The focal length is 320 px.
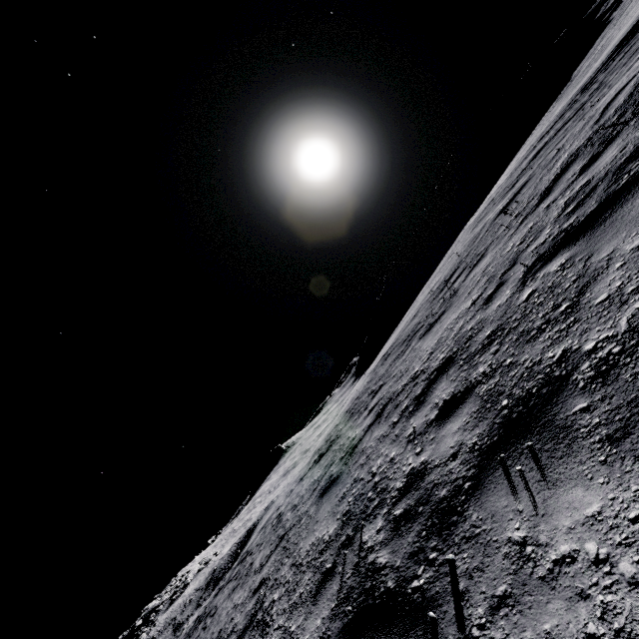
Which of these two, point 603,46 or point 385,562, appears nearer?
point 385,562

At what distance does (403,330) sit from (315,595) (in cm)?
909

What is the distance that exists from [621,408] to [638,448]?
0.26 meters

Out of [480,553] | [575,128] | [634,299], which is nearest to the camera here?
[480,553]

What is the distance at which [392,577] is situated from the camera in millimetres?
2424

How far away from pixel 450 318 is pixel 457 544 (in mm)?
4494

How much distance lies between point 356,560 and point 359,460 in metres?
2.22

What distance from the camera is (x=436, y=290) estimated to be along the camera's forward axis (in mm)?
10336

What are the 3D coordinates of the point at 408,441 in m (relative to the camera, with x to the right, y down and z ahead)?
(1.06, 1.45, 3.80)

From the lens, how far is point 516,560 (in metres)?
1.60

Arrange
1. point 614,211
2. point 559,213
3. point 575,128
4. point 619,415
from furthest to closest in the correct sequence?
1. point 575,128
2. point 559,213
3. point 614,211
4. point 619,415

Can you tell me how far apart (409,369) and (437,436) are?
3.17m

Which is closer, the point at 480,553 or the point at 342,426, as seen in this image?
the point at 480,553

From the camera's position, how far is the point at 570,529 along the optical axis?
146cm

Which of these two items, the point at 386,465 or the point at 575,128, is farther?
the point at 575,128

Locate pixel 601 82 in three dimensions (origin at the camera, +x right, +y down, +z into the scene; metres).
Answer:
(8.19, -6.89, 9.28)

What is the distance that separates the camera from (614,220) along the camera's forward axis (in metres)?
2.88

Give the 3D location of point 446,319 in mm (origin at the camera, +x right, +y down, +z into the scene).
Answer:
(2496, -10, 6266)

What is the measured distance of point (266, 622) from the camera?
439 cm

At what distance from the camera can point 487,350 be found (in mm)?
3443

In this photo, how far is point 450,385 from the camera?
3736 millimetres

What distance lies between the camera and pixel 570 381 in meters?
2.06

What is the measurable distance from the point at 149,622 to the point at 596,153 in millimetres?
48681
